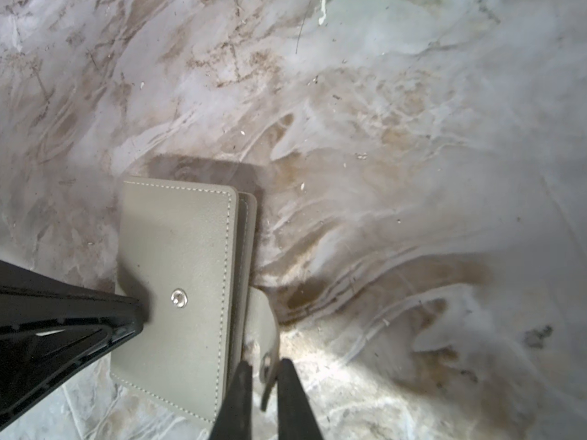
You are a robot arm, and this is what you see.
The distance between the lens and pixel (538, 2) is 11cm.
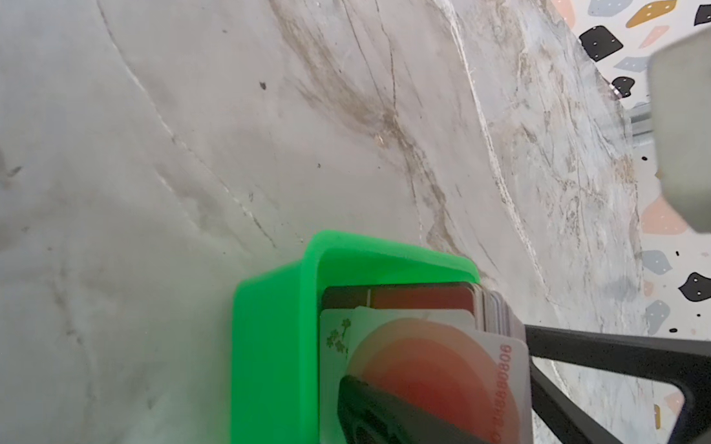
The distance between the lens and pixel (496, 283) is 27cm.
